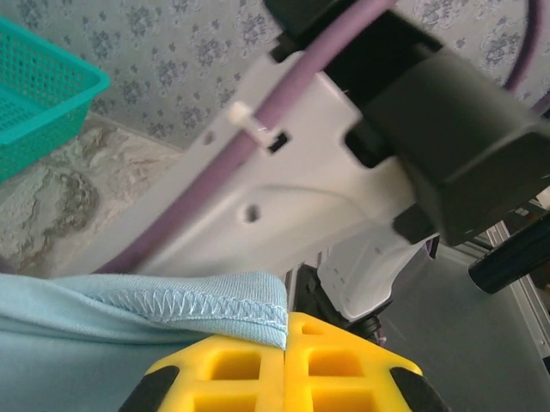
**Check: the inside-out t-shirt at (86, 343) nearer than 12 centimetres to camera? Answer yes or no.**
yes

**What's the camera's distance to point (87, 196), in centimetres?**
47.2

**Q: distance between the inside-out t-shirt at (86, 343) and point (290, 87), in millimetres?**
89

